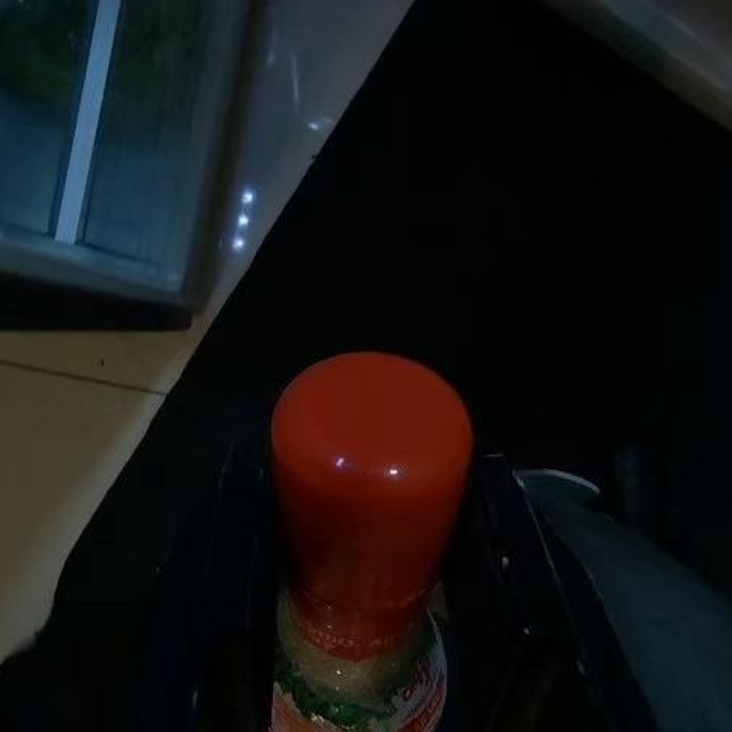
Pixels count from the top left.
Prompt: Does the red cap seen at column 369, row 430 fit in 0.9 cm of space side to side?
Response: no

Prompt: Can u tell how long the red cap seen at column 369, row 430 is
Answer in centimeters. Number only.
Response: 4.5

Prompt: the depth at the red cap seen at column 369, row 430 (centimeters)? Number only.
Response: 7.4

